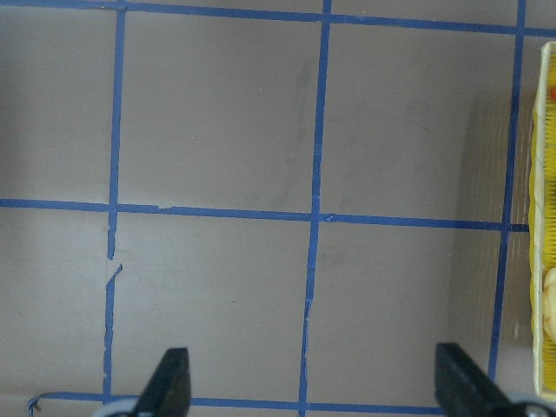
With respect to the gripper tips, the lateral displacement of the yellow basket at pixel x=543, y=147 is 264 millimetres to the right.
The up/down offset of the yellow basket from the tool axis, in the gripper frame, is 95 millimetres up.
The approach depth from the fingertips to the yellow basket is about 279 millimetres.
